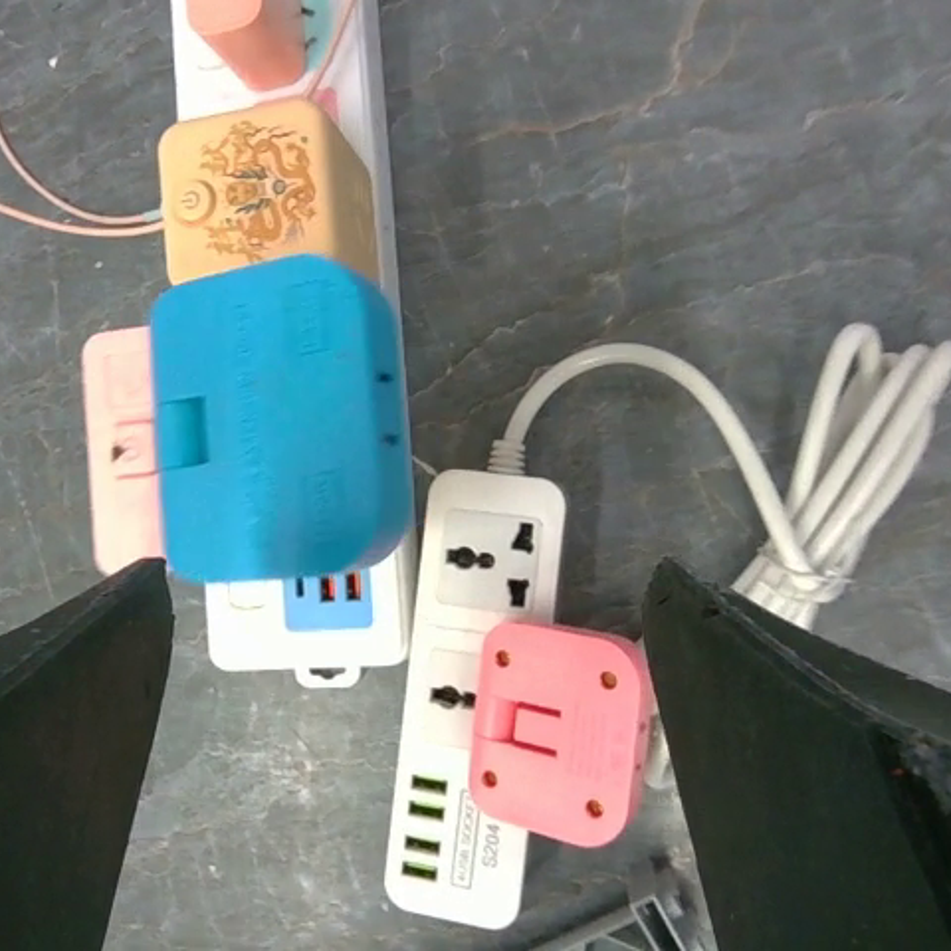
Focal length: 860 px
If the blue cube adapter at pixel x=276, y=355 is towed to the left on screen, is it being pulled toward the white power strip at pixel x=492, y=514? No
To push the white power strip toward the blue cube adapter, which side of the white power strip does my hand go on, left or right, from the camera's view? Right
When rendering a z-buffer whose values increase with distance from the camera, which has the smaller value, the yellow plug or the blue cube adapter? The blue cube adapter
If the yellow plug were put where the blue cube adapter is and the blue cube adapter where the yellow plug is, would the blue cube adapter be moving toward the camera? No
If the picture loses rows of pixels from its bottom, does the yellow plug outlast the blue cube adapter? Yes
